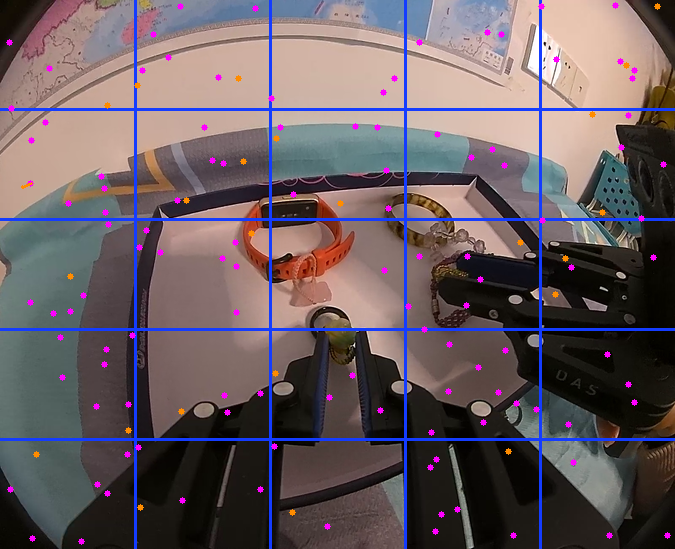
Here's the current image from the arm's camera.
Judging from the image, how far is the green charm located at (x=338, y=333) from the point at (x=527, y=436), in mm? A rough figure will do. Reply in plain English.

The distance of the green charm located at (x=338, y=333) from the point at (x=527, y=436) is about 140 millimetres.

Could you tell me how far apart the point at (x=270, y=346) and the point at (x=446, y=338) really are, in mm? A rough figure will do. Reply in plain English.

Measured in 3D, the distance from the point at (x=270, y=346) to the point at (x=446, y=338) is 103 millimetres.

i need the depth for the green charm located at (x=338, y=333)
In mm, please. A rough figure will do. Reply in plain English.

From the lens, the green charm located at (x=338, y=333) is about 124 millimetres away.

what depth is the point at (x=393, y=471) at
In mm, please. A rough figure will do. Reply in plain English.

The point at (x=393, y=471) appears at a camera distance of 76 millimetres.

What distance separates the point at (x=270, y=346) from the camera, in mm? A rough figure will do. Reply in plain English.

Seen from the camera, the point at (x=270, y=346) lies at a depth of 131 millimetres.

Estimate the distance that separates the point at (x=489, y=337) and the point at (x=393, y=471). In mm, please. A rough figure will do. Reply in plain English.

Between the point at (x=489, y=337) and the point at (x=393, y=471), the distance is 113 millimetres.

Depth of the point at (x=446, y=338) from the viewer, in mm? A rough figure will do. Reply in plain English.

The depth of the point at (x=446, y=338) is 147 millimetres.

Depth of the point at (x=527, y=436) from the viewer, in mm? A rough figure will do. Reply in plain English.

The estimated depth of the point at (x=527, y=436) from the camera is 106 millimetres.

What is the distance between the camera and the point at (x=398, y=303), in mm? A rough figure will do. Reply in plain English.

The z-distance from the camera to the point at (x=398, y=303) is 158 millimetres.

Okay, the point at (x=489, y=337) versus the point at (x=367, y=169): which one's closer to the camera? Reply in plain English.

Out of the point at (x=489, y=337) and the point at (x=367, y=169), closest to the camera is the point at (x=489, y=337).

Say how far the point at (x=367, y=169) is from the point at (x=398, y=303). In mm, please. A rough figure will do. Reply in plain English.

The actual distance between the point at (x=367, y=169) and the point at (x=398, y=303) is close to 168 millimetres.

